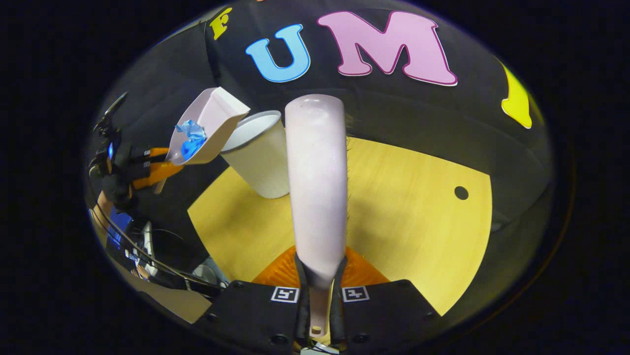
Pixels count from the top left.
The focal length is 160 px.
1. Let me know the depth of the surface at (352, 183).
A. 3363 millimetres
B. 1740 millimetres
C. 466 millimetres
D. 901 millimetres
C.
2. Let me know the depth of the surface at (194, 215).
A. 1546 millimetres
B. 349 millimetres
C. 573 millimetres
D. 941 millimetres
C.
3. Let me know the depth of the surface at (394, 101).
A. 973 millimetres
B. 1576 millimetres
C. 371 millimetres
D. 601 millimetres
C.
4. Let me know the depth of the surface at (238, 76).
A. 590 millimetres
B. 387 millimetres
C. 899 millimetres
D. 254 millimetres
A.
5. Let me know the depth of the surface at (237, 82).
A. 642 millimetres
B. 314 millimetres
A.
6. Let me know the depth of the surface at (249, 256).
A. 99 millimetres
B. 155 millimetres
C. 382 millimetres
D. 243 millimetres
C.
